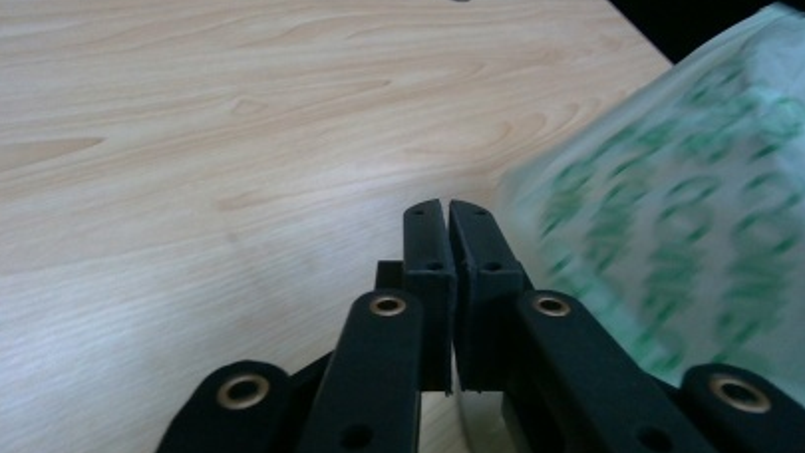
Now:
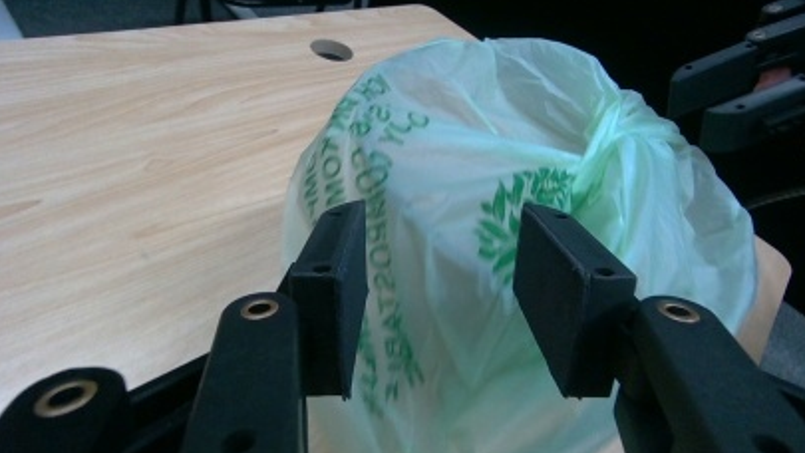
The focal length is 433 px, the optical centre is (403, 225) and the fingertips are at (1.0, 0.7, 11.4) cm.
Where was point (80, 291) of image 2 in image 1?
[153, 278]
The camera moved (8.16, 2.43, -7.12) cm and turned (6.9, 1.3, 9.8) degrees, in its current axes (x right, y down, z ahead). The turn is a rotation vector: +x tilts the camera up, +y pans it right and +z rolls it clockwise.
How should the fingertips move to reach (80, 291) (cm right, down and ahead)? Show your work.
Same point in image 1: (153, 278)
Lens distortion: small
With the camera's turn undone = (153, 278) rotated by (-6.9, -1.3, -9.8) degrees = (150, 378)
Shift in y = 378 - 291 = 87 px
Pixels from centre = 378 - 225 = 153 px
Depth = (focal length * move down - pixels from centre * move ahead) / shift = (433 * 2.43 - 153 * (-7.12)) / 87 = (1052.19 - (-1089.36)) / 87 = 2141.55 / 87 = 24.6 cm
Right of the camera ≈ -18.6 cm
Down from the camera ≈ 3.8 cm
From the fingertips = (right, down, depth) - fingertips = (-18.6, 3.8, 24.6) - (1.0, 0.7, 11.4) = (-19.6, 3.1, 13.2) cm
Between the fingers? no
